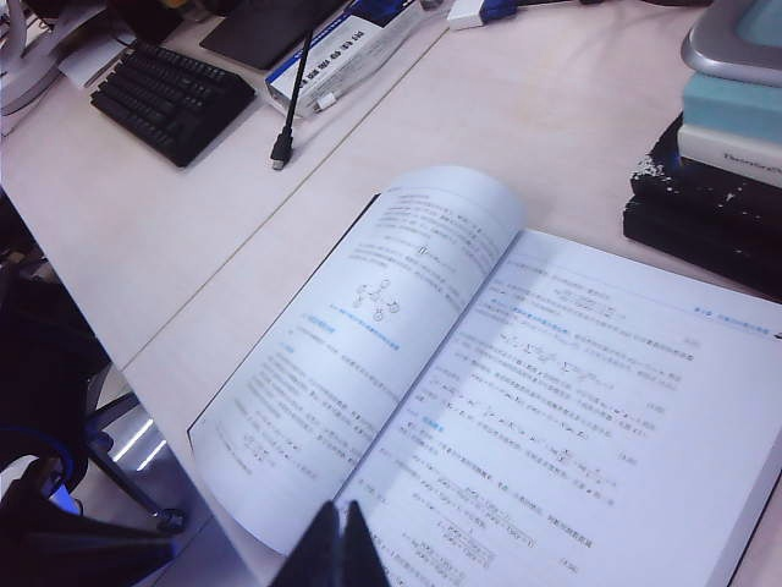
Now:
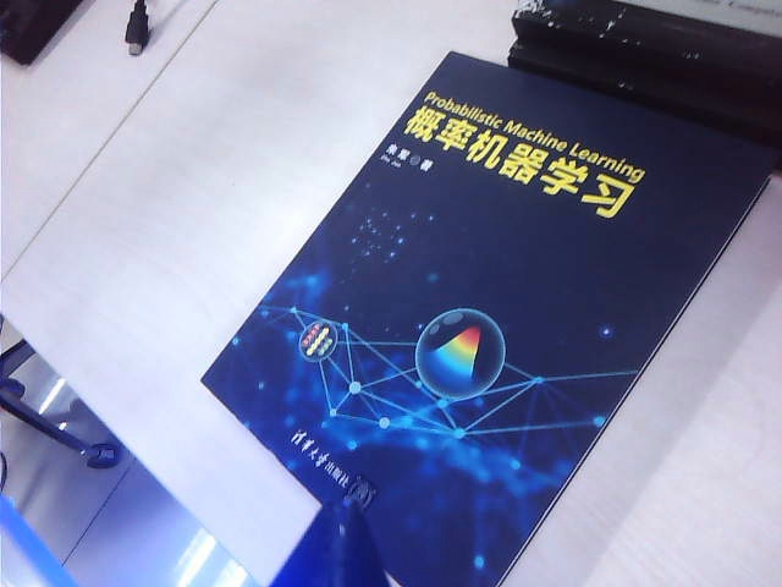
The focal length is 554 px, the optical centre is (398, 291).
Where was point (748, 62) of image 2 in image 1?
out of view
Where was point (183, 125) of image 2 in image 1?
[313, 236]
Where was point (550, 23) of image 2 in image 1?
[669, 188]
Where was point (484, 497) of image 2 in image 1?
out of view
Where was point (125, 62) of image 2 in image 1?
[268, 175]
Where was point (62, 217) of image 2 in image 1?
[198, 305]
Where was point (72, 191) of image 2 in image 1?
[209, 283]
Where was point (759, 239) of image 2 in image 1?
out of view
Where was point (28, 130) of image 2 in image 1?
[177, 224]
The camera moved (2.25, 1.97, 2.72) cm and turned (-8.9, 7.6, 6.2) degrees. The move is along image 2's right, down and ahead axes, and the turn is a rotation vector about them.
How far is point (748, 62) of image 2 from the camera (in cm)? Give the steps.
Match in image 1: out of view, so can't triangulate
Depth ≈ 25.5 cm
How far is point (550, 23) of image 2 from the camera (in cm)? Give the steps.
Match in image 1: (669, 188)
Lens distortion: small
With the camera's turn undone = (669, 188) rotated by (8.9, -7.6, -6.2) degrees = (576, 79)
Disparity in y = 79 - 23 = 56 px
Pixels from centre = 79 - 291 = -212 px
Depth = (focal length × move down - pixels from centre × move ahead) / disparity = (554 × 1.97 - (-212) × 2.72) / 56 = (1091.38 - (-576.64)) / 56 = 1668.02 / 56 = 29.8 cm
